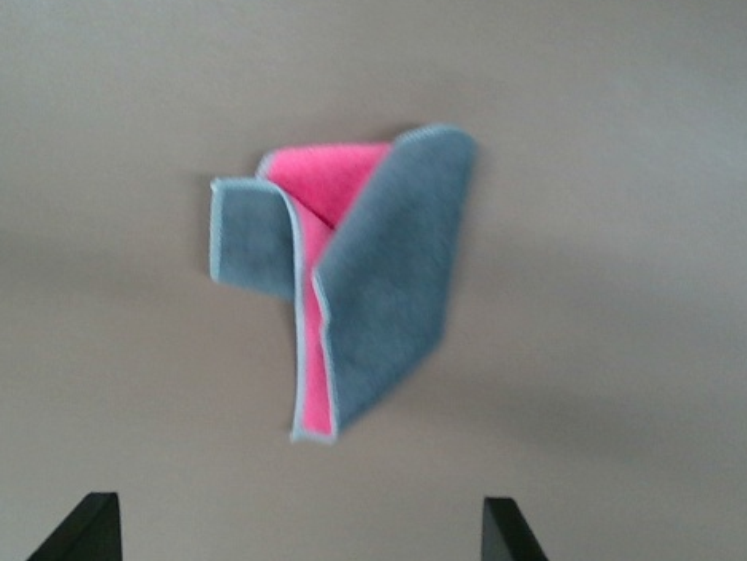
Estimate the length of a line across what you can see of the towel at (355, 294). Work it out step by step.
Real size ~ 17.9 cm
Edge pixels: (332, 144), (373, 405)
Size in the image = sqrt((373 - 332)**2 + (405 - 144)**2) = 264 px
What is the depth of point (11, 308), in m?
0.42
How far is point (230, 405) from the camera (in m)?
0.44
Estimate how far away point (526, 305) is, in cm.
41.6
